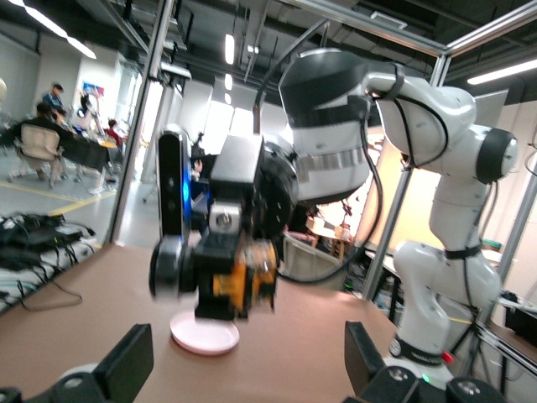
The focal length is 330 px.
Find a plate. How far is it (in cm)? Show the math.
Pixel: (202, 336)
Edges: (170, 326), (237, 343)
Span in the image = sqrt((237 - 170)**2 + (343 - 326)**2) = 69 px
Physical span ~ 18.4 cm
Depth = focal length * physical span / span in the image = 330 * 18.4 / 69 = 88.0 cm
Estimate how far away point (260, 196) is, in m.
0.310
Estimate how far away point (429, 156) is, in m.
0.567
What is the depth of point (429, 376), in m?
0.875
